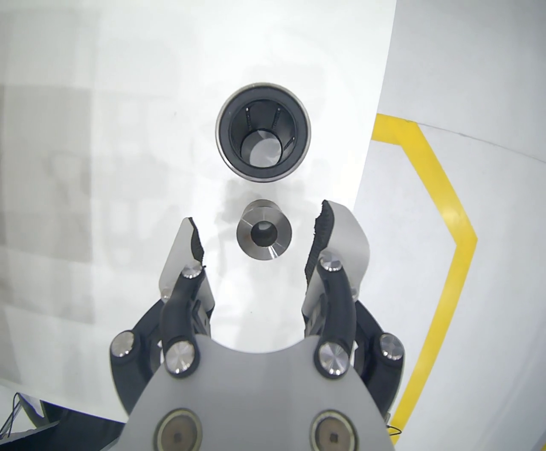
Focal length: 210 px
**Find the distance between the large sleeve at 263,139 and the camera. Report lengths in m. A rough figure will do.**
0.17 m.

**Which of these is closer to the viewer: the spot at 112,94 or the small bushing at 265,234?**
The small bushing at 265,234.

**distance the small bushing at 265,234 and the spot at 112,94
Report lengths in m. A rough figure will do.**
0.18 m.

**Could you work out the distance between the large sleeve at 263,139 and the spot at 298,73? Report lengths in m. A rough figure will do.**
0.06 m.

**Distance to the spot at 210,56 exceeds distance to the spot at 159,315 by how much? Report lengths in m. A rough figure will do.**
0.08 m.

